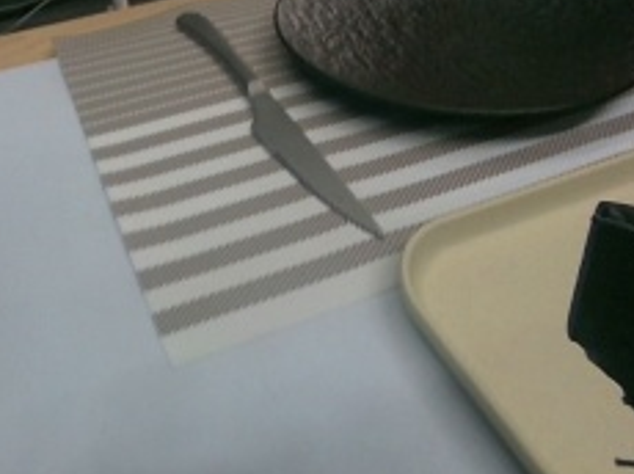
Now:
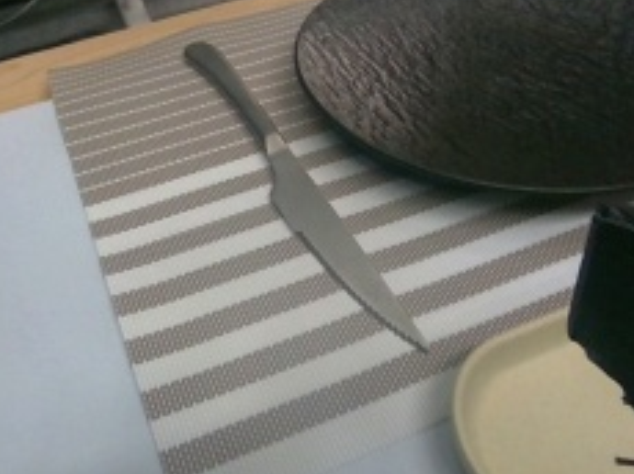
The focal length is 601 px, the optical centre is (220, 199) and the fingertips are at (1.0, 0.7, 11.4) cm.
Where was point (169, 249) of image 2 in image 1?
[162, 167]
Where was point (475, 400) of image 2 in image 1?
[421, 268]
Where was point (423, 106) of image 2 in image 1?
[386, 58]
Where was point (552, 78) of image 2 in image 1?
[500, 38]
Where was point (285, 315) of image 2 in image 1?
[263, 214]
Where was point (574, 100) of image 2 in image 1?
[518, 54]
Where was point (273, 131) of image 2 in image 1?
[255, 79]
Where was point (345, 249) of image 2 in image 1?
[316, 166]
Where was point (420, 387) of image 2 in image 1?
[376, 264]
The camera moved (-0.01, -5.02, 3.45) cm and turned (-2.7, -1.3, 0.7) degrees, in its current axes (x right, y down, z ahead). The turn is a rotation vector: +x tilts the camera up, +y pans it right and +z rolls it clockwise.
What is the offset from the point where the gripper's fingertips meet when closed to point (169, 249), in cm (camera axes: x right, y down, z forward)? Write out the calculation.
Same point in image 1: (162, 167)
Lens distortion: small
Without the rotation = (162, 167) rotated by (2.7, 1.3, -0.7) degrees = (175, 139)
Shift in y = 139 - 249 = -110 px
Pixels from centre = 139 - 199 = -60 px
Depth = (focal length × move down - pixels from centre × move ahead) / shift = (601 × (-5.02) - (-60) × 3.45) / (-110) = (-3017.02 - (-207)) / (-110) = -2810.02 / (-110) = 25.5 cm
Right of the camera = (x - centre x) × depth / focal length = (169 - 220) × 25.5 / 601 = -2.2 cm
Down from the camera = (y - centre y) × depth / focal length = (249 - 199) × 25.5 / 601 = 2.1 cm
From the fingertips = (right, down, depth) - fingertips = (-2.2, 2.1, 25.5) - (1.0, 0.7, 11.4) = (-3.2, 1.4, 14.1) cm
Is that point where the fingertips would close? no
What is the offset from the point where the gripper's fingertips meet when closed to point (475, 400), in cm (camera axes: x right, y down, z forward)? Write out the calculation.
Same point in image 1: (421, 268)
Lens distortion: small
Without the rotation = (421, 268) rotated by (2.7, 1.3, -0.7) degrees = (436, 237)
Shift in y = 237 - 400 = -163 px
Pixels from centre = 237 - 199 = 38 px
Depth = (focal length × move down - pixels from centre × move ahead) / shift = (601 × (-5.02) - 38 × 3.45) / (-163) = (-3017.02 - 131.1) / (-163) = -3148.12 / (-163) = 19.3 cm
Right of the camera = (x - centre x) × depth / focal length = (475 - 220) × 19.3 / 601 = 8.2 cm
Down from the camera = (y - centre y) × depth / focal length = (400 - 199) × 19.3 / 601 = 6.5 cm
From the fingertips = (right, down, depth) - fingertips = (8.2, 6.5, 19.3) - (1.0, 0.7, 11.4) = (7.2, 5.8, 7.9) cm
Is that point where the fingertips would close? no
